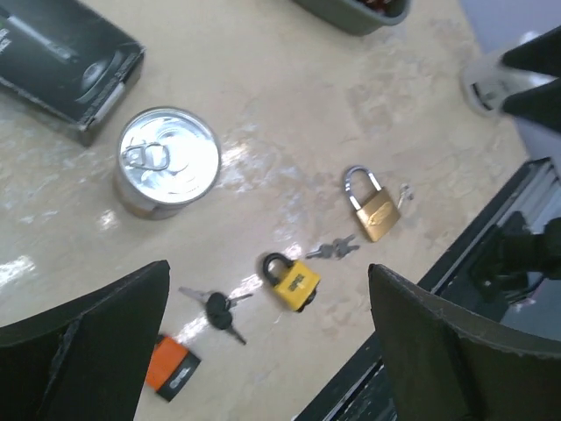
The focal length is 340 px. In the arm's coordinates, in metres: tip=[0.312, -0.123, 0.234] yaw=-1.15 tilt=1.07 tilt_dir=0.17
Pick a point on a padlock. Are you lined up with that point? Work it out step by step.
Padlock: pixel (294, 287)
Where the gripper would land if lowered straight down: (182, 270)
Gap right in the image: about 0.117 m
Gap up in the image: about -0.017 m
Image right, in the arm's axes = (cos(yaw), sin(yaw)) = (cos(-1.15), sin(-1.15)) = (0.408, -0.913)
Image up, in the arm's axes = (-sin(yaw), cos(yaw)) = (0.913, 0.408)
Move = gap right * image right + gap up * image up = 0.117 * (0.408, -0.913) + (-0.017) * (0.913, 0.408) = (0.032, -0.114) m
Goal = tip + move = (0.312, -0.123) + (0.032, -0.114) = (0.344, -0.237) m
Length of the move = sqrt(0.032^2 + (-0.114)^2) = 0.118 m
Lined up (within 0.02 m)? 0.118 >= 0.02, so no
